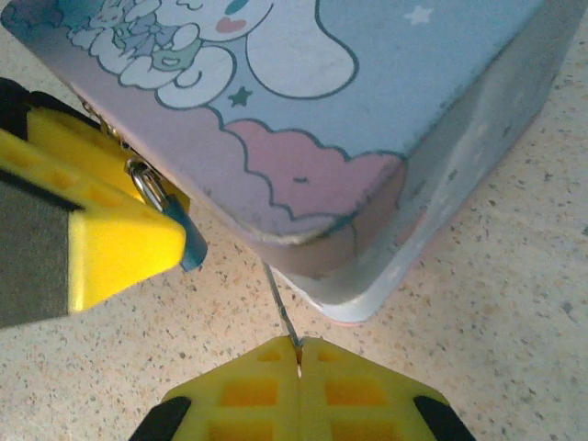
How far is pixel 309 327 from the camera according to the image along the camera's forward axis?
6.85 inches

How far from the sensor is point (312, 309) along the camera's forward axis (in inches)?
6.91

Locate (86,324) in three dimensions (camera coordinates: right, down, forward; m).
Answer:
(-0.135, 0.065, 0.230)

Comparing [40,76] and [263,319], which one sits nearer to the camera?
[263,319]

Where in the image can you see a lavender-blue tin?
(367, 83)

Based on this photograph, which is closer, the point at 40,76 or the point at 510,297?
the point at 510,297

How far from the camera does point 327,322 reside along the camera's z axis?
171mm

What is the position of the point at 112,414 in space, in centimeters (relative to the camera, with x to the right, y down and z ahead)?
(-10.7, 11.1, 20.7)

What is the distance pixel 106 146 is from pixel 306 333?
0.393 ft

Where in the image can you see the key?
[281, 308]

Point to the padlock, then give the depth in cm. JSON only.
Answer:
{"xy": [190, 243], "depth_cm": 13.1}

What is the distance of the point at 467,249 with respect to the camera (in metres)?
0.15

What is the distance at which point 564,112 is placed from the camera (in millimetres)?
151

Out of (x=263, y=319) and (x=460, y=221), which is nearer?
(x=460, y=221)

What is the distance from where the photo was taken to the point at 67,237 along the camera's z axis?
9.5 centimetres

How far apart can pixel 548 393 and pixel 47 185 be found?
0.18 meters

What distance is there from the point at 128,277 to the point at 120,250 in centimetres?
1.2

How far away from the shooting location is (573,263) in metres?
0.14

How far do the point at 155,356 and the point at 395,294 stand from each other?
0.456 feet

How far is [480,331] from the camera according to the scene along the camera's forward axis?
14.6 centimetres
